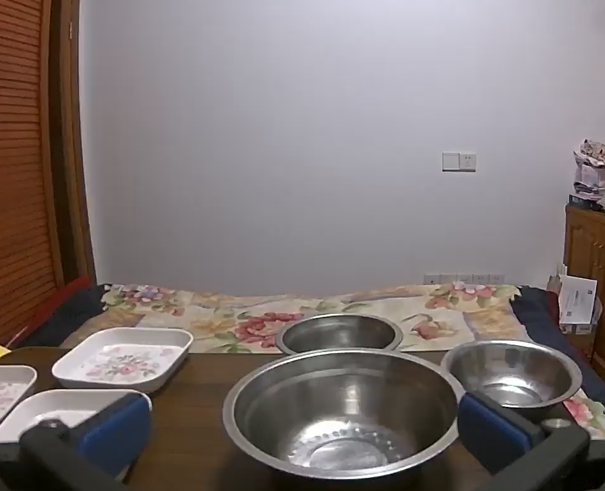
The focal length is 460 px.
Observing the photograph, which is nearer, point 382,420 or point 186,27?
point 382,420

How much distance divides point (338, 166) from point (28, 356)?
188.8 centimetres

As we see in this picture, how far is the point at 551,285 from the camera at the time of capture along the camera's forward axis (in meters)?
2.031

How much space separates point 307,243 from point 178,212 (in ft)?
2.314

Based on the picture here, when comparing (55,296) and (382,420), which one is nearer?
(382,420)

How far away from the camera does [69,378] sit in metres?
0.447

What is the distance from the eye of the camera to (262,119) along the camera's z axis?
2269mm

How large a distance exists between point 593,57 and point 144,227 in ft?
8.591

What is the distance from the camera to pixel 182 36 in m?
2.229

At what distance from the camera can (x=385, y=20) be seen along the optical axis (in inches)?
82.79

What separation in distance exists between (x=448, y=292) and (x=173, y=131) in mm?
1623

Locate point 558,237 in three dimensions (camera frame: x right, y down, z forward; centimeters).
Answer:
(135.1, -6.6, 218.5)

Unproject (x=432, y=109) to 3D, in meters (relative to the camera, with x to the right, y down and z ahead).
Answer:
(0.637, -0.680, 2.161)

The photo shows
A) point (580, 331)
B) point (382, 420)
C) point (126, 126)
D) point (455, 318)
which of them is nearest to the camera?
point (382, 420)

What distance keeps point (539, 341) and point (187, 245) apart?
1.845m

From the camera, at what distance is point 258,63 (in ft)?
7.269

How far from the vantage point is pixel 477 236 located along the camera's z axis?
2250mm

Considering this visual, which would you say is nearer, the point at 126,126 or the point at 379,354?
the point at 379,354

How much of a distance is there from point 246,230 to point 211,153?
440 mm

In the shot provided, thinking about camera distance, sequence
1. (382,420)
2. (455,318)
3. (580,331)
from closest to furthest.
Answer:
(382,420) < (455,318) < (580,331)

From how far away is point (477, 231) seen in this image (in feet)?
7.364

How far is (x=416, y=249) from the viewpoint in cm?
230.4

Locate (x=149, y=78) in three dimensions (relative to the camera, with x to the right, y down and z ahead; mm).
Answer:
(-820, -911, 2294)
